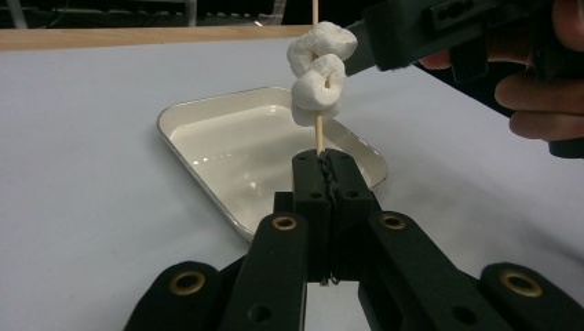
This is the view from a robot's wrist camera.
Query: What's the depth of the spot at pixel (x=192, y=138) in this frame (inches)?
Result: 9.6 in.
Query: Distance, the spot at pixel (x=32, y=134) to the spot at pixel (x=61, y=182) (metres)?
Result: 0.055 m.
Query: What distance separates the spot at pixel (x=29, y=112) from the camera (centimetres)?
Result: 22.2 cm.
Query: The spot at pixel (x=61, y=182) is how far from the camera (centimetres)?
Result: 18.5 cm.
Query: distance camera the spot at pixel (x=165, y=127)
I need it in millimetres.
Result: 233 mm.
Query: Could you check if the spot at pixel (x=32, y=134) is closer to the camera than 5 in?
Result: No.
